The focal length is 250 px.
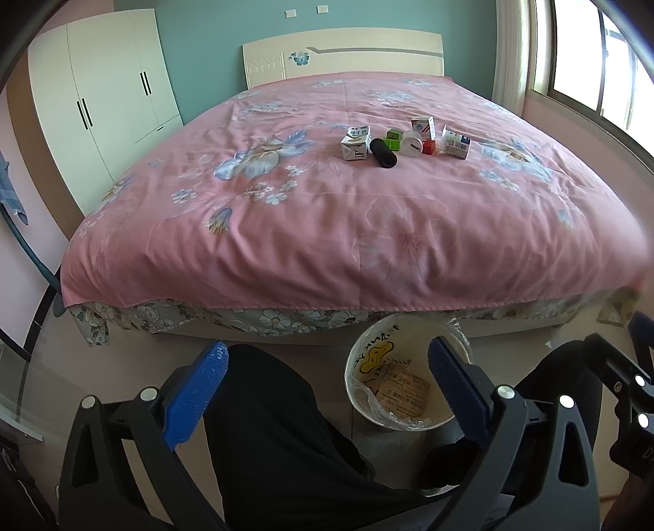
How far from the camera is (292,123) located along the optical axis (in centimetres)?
65.3

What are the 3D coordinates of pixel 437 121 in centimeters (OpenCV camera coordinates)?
(32.6, -45.4, 60.4)

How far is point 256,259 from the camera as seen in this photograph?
344 millimetres

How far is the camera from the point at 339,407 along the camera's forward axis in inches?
25.64

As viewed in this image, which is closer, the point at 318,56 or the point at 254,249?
the point at 254,249

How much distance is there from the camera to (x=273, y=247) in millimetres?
342

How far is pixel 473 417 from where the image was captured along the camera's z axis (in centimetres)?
6.4

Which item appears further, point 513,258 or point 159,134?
point 159,134

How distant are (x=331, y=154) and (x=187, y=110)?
2648 millimetres

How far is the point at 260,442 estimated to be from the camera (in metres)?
0.225

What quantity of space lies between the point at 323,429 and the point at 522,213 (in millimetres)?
451

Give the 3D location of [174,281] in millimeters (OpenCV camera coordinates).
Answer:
(-267, 17, 372)

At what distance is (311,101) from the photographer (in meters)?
0.905

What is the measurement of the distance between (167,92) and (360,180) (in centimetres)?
275.2

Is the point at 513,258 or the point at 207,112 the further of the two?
the point at 207,112

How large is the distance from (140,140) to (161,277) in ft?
7.091

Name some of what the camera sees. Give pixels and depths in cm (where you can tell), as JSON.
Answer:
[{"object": "red block", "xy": [428, 146], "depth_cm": 45.1}, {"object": "black cylinder", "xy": [383, 153], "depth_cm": 38.8}, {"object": "white trash bin", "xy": [404, 384], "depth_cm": 65.6}, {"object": "white wardrobe", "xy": [102, 101]}, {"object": "white carton", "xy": [354, 143], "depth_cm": 41.8}, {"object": "pink bed", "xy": [327, 211], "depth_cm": 34.5}]

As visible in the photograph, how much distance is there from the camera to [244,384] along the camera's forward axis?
28.1 centimetres
